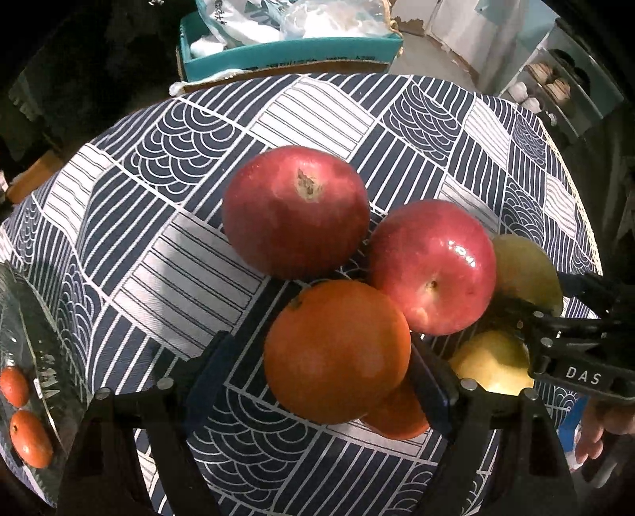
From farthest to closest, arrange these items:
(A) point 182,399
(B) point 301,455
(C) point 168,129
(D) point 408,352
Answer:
1. (C) point 168,129
2. (B) point 301,455
3. (D) point 408,352
4. (A) point 182,399

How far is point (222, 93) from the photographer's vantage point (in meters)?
0.145

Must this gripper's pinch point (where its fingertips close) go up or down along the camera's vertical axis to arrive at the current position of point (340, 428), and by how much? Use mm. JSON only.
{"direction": "down", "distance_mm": 64}

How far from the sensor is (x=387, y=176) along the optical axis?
17.1 centimetres

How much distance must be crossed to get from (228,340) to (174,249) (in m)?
0.070

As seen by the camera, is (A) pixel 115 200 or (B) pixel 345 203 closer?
(B) pixel 345 203

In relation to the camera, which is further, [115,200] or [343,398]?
[115,200]

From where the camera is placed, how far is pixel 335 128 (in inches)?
6.49

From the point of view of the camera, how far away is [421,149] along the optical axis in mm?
179

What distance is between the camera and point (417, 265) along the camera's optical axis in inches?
3.94

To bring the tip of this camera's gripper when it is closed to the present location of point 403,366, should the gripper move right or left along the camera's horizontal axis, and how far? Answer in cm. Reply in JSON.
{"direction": "right", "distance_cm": 3.5}

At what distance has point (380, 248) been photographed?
110 millimetres

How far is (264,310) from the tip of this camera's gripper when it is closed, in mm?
31

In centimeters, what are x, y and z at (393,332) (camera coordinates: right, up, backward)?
(3.0, -2.5, -8.8)

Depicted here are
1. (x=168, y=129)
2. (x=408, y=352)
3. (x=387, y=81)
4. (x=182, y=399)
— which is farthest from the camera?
(x=387, y=81)

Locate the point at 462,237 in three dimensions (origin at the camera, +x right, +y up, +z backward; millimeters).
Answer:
(66, 14, -95)

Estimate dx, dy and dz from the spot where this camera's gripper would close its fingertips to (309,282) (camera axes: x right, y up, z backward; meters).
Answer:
(-0.003, 0.026, -0.015)

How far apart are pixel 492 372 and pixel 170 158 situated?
24.0cm

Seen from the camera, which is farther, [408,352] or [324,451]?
[324,451]

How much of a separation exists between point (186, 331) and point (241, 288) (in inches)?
1.62

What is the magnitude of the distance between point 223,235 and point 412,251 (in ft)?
0.353

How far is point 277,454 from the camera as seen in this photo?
4.46 inches

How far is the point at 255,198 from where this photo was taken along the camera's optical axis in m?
0.094

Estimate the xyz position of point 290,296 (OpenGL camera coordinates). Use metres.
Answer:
(-0.015, -0.017, -0.142)

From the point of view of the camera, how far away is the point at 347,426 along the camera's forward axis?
4.99 inches

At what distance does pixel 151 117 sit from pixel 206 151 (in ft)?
0.229

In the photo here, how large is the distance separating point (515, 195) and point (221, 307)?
29.9cm
